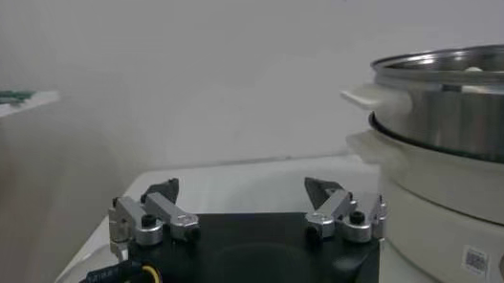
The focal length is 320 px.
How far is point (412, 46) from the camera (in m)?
0.637
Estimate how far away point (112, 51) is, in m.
0.676
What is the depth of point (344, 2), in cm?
62.5
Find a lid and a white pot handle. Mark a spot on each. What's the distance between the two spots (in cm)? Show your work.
Lid: pixel (493, 64), depth ≈ 43.7 cm
White pot handle: pixel (380, 98), depth ≈ 31.3 cm
Offset across the image ≈ 22.8 cm
Depth offset = 43.7 - 31.3 = 12.4 cm
Distance = √(offset across the image² + depth offset²) = √(22.8² + 12.4²) = 26.0 cm
